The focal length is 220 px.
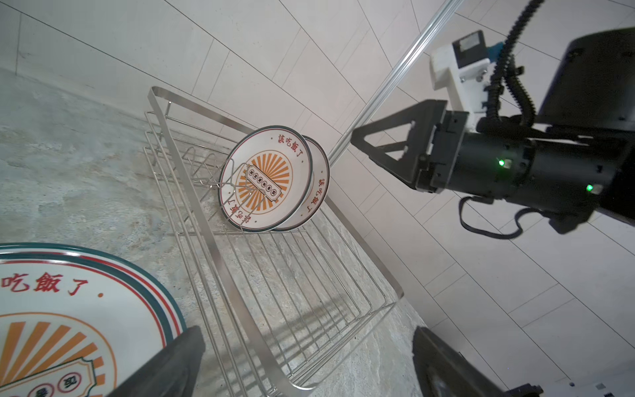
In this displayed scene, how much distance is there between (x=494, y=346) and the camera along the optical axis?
60.4 cm

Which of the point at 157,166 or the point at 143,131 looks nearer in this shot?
the point at 157,166

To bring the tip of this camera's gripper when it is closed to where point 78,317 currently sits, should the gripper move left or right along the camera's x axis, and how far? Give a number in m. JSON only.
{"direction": "left", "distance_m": 0.180}

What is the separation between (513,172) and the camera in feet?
0.64

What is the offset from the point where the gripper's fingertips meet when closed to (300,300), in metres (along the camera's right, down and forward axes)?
(-0.009, 0.090, 0.282)

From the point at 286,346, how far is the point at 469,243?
0.63m

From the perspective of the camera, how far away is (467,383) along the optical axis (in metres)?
0.06

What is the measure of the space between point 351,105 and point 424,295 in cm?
65.6

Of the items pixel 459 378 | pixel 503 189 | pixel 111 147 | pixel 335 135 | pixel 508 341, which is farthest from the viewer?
pixel 335 135

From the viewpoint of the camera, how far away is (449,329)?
66.6 cm

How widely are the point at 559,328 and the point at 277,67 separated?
0.92m

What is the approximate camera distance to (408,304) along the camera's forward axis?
0.65 m

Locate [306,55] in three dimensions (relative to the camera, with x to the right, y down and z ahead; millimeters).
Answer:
(-2, -384, 582)

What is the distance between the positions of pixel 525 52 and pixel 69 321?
40.90 inches

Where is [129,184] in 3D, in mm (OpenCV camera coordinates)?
(-252, -36, 315)

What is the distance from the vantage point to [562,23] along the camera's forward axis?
58.2 cm

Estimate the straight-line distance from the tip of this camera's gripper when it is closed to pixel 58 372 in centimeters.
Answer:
18.4

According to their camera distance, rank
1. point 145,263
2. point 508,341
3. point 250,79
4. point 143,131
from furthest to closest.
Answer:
point 508,341 → point 250,79 → point 143,131 → point 145,263

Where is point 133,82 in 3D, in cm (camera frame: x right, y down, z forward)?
(-33.7, -23.6, 43.0)

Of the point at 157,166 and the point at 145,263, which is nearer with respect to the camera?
the point at 145,263

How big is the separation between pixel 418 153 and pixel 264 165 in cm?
26.5

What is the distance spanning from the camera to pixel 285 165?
1.243 ft

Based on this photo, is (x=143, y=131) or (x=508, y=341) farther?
(x=508, y=341)

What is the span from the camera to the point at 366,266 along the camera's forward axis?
2.107 feet

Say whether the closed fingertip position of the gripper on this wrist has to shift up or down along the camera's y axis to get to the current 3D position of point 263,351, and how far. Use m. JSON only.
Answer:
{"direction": "down", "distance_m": 0.041}

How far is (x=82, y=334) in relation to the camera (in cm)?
17.0

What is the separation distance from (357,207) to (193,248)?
2.185 ft
